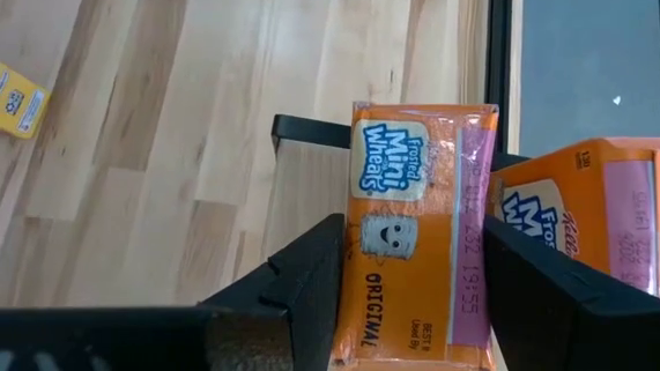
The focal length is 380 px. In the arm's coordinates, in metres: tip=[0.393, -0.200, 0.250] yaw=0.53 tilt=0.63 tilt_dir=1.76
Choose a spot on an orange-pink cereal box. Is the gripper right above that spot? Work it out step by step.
Orange-pink cereal box: at (417, 232)
Spot straight below the gripper: (413, 227)
Gap right in the picture ~ -0.004 m
Gap up in the picture ~ -0.002 m
Picture right, in the arm's axes = (cos(yaw), sin(yaw)) = (cos(0.53), sin(0.53)) = (0.863, 0.506)
Picture up, in the arm's axes = (-sin(yaw), cos(yaw)) = (-0.506, 0.863)
Move = gap right * picture right + gap up * picture up = -0.004 * (0.863, 0.506) + (-0.002) * (-0.506, 0.863) = (-0.002, -0.004) m
Goal = tip + move = (0.393, -0.200) + (-0.002, -0.004) = (0.391, -0.204) m
Distance to move = sqrt((-0.002)**2 + (-0.004)**2) = 0.004 m
Lined up (within 0.02 m)? 0.004 < 0.02, so yes
